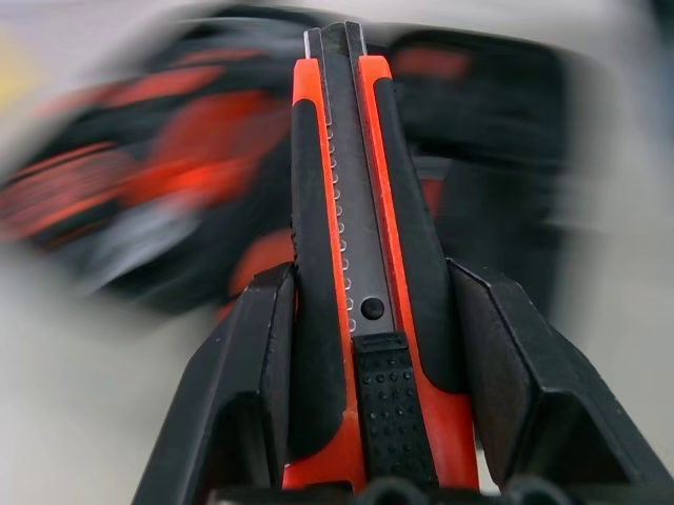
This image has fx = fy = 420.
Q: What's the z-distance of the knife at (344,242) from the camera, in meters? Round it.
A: Maybe 0.09 meters.
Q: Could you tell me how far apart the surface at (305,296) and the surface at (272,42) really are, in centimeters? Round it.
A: ~26 centimeters
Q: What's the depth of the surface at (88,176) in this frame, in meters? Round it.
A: It's about 0.22 meters away.
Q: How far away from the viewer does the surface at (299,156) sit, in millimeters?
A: Its depth is about 106 millimeters.
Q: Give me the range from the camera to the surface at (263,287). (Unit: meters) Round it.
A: Depth: 0.08 meters.
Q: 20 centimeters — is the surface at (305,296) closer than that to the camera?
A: Yes.
